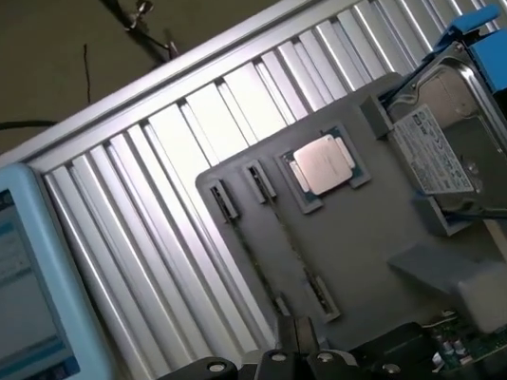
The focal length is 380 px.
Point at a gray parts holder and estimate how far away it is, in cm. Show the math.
Location: (346, 229)
Edge pixels: (248, 284), (412, 191)
Size in the image = √((412 - 248)² + (284 - 191)²) = 189 px
Real size ≈ 16.5 cm
Distance from the camera = focal length · real size / size in the image = 380 · 16.5 / 189 = 33.2 cm
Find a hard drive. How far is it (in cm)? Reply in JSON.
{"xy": [460, 148], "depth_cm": 22.1}
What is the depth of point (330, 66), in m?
0.341
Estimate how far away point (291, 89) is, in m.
0.342
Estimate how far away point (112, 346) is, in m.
0.334
